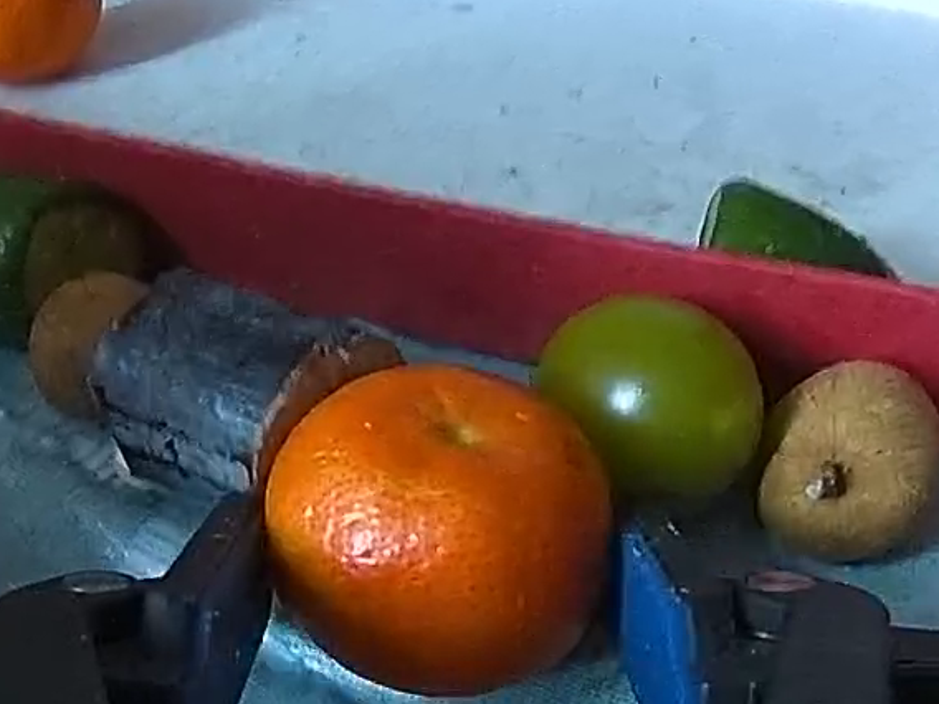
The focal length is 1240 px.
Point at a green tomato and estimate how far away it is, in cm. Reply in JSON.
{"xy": [657, 394], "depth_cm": 16.5}
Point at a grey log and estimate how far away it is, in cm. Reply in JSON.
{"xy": [219, 385], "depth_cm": 16.8}
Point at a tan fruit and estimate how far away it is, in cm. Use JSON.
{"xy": [855, 460], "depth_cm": 16.5}
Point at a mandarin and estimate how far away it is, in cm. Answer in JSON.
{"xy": [15, 0], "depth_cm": 28.9}
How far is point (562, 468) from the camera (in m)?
0.14
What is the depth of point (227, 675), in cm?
10.7
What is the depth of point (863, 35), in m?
0.32
